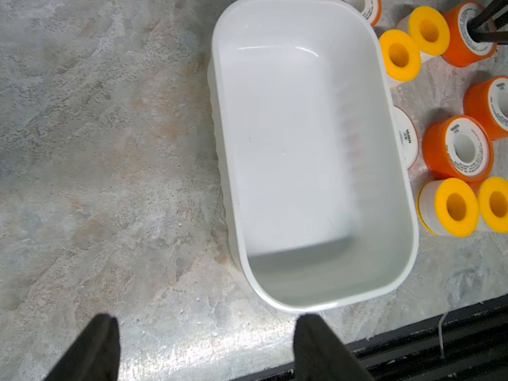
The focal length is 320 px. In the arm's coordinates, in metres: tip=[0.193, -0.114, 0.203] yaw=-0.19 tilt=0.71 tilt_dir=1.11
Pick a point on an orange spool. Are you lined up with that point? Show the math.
Orange spool: at (456, 144)
Spot straight below the gripper: (157, 253)
Error right in the picture ~ 0.340 m
Error up in the picture ~ 0.105 m
Picture right, in the arm's axes = (cos(yaw), sin(yaw)) = (cos(-0.19), sin(-0.19)) = (0.982, -0.189)
Picture up, in the arm's axes = (-sin(yaw), cos(yaw)) = (0.189, 0.982)
Move = error right * picture right + error up * picture up = 0.340 * (0.982, -0.189) + 0.105 * (0.189, 0.982) = (0.354, 0.039) m
New position = tip + move = (0.193, -0.114) + (0.354, 0.039) = (0.547, -0.075) m
Length of the move = sqrt(0.354**2 + 0.039**2) = 0.356 m
Lined up (within 0.02 m)? 0.356 >= 0.02, so no
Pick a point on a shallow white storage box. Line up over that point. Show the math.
Shallow white storage box: at (316, 185)
Spot straight below the gripper: (157, 253)
Error right in the picture ~ 0.157 m
Error up in the picture ~ 0.058 m
Picture right, in the arm's axes = (cos(yaw), sin(yaw)) = (cos(-0.19), sin(-0.19)) = (0.982, -0.189)
Picture up, in the arm's axes = (-sin(yaw), cos(yaw)) = (0.189, 0.982)
Move = error right * picture right + error up * picture up = 0.157 * (0.982, -0.189) + 0.058 * (0.189, 0.982) = (0.165, 0.027) m
New position = tip + move = (0.193, -0.114) + (0.165, 0.027) = (0.358, -0.087) m
Length of the move = sqrt(0.165**2 + 0.027**2) = 0.167 m
Lined up before moving (within 0.02 m)? 0.167 >= 0.02, so no
